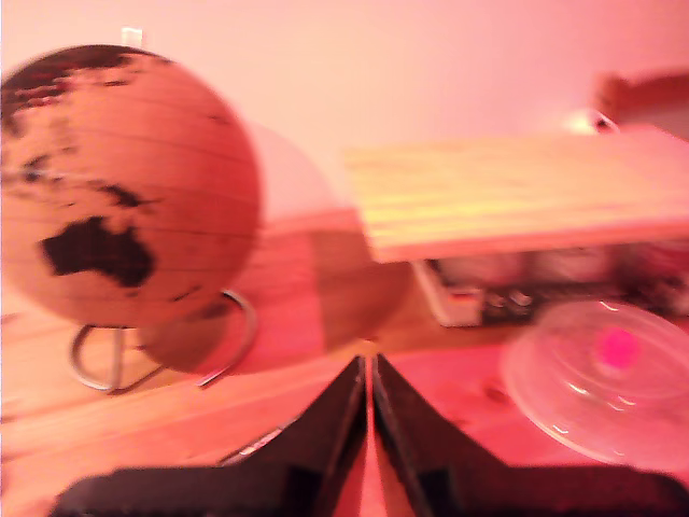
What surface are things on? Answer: A wooden table
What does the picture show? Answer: A globe on a metal stand, a clear round lid-like object and a wooden board over a box-like object sit on a wooden table, with dark gripper fingers in front.
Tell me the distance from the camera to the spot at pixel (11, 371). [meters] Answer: 0.519
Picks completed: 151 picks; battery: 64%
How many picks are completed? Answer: 151 picks
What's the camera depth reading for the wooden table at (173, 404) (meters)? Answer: 0.473
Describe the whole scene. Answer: Under pinkish-red light, a globe with dark continents stands on a wooden table at the left. On the right, a wooden board rests above a box-like object, with a clear round lid-like object in front of it. Dark gripper fingers reach in from the bottom, and a plain wall is behind.
